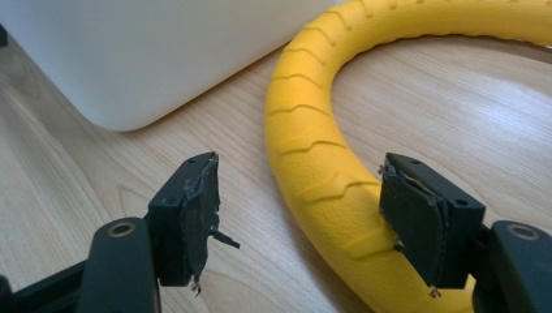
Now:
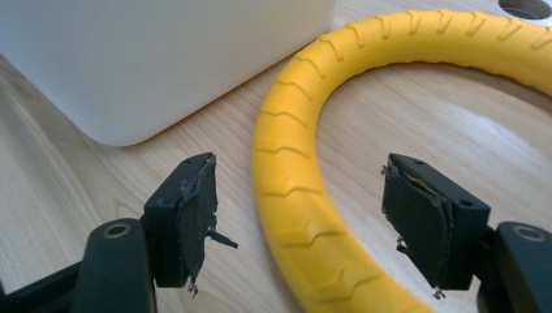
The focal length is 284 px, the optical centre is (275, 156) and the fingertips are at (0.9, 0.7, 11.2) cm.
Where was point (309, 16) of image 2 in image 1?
out of view
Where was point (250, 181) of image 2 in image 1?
[264, 158]
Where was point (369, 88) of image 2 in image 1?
[379, 62]
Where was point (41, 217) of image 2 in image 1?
[38, 207]
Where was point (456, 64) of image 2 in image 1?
[466, 34]
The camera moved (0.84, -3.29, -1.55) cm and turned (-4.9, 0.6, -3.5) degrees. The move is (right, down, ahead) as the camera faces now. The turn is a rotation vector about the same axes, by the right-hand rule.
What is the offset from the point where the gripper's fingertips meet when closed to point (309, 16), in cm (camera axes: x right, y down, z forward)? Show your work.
Same point in image 1: out of view, so can't triangulate
Depth by eye ~ 23.1 cm
Right of the camera = (x - centre x) * depth / focal length = (309 - 275) * 23.1 / 284 = 2.8 cm
Down from the camera = (y - centre y) * depth / focal length = (16 - 156) * 23.1 / 284 = -11.4 cm
From the fingertips = (right, down, depth) - fingertips = (2.8, -11.4, 23.1) - (0.9, 0.7, 11.2) = (1.9, -12.1, 11.9) cm
Between the fingers? no
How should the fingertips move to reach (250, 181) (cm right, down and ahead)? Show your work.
Same point in image 1: (264, 158)
Lens distortion: small
With the camera's turn undone = (264, 158) rotated by (4.9, -0.6, 3.5) degrees = (262, 133)
Parallax in y = 133 - 181 = -48 px
Pixels from centre = 133 - 156 = -23 px
Depth = (focal length * move down - pixels from centre * move ahead) / parallax = (284 * (-3.29) - (-23) * (-1.55)) / (-48) = (-934.36 - 35.65) / (-48) = -970.01 / (-48) = 20.2 cm
Right of the camera = (x - centre x) * depth / focal length = (250 - 275) * 20.2 / 284 = -1.8 cm
Down from the camera = (y - centre y) * depth / focal length = (181 - 156) * 20.2 / 284 = 1.8 cm
From the fingertips = (right, down, depth) - fingertips = (-1.8, 1.8, 20.2) - (0.9, 0.7, 11.2) = (-2.7, 1.1, 9.0) cm
Between the fingers? no
